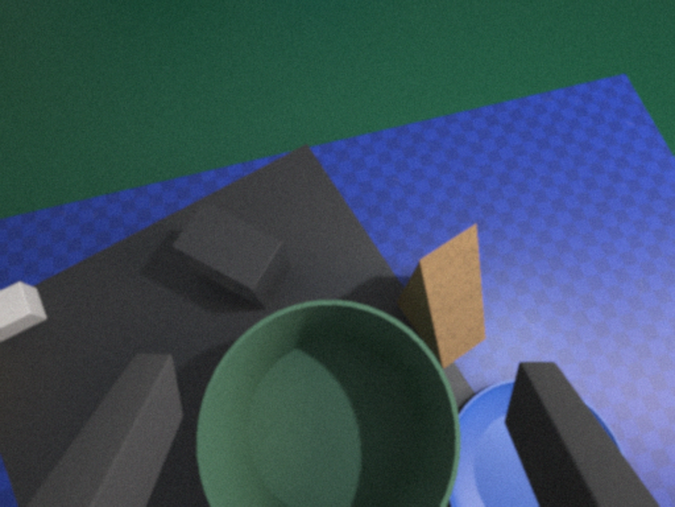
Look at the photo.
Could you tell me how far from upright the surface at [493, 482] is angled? Roughly 90°
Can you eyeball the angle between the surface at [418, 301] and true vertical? Roughly 0°
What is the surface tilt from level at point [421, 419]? Roughly 82°
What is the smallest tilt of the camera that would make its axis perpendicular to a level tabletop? Roughly 19°
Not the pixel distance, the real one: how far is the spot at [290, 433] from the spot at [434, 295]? Roughly 7.2 in
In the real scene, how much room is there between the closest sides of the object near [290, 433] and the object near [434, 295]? Roughly 1.2 in
